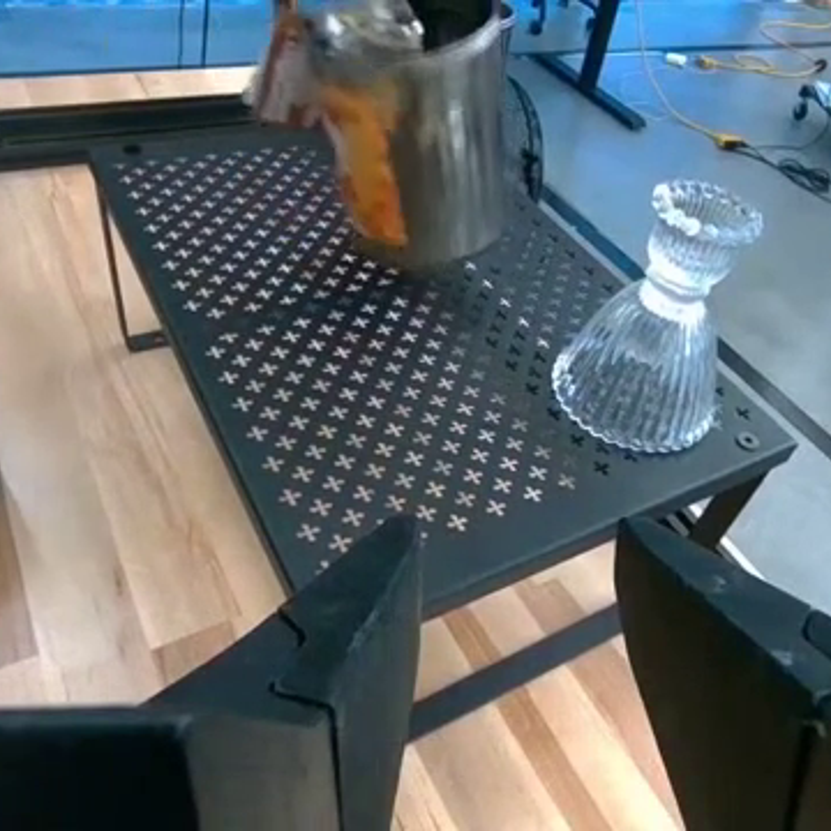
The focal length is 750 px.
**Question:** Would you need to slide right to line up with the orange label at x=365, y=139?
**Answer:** No

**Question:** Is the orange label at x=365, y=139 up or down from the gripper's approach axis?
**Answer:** Up

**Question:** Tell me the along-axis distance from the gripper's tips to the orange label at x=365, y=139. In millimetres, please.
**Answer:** 215 millimetres

